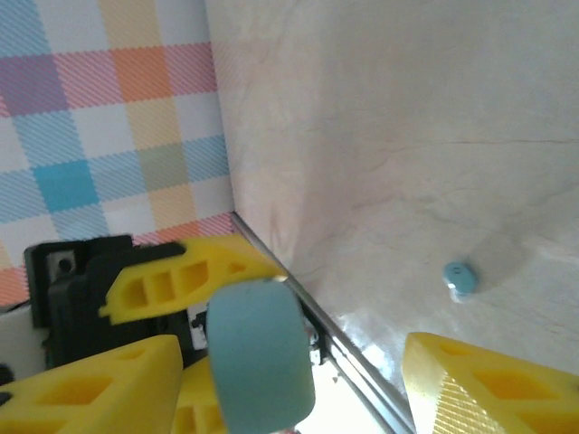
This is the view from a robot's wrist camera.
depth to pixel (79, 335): 135 mm.
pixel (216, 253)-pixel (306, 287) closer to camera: Pixel (216, 253).
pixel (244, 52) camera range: 482 mm.
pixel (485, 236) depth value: 209 mm.
